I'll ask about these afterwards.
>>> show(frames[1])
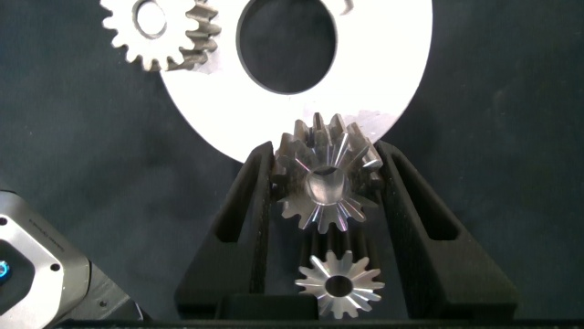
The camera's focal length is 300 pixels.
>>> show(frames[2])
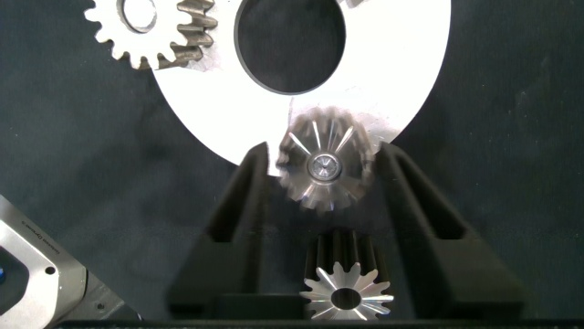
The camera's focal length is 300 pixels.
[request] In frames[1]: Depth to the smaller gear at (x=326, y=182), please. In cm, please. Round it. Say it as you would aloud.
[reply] Eleven centimetres.
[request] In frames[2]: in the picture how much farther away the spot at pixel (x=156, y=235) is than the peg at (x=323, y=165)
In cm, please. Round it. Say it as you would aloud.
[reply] Seven centimetres.
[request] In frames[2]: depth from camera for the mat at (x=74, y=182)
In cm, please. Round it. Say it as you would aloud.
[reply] Eighteen centimetres.
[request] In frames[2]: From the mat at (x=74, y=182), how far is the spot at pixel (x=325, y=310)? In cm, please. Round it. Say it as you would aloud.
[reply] Seventeen centimetres.
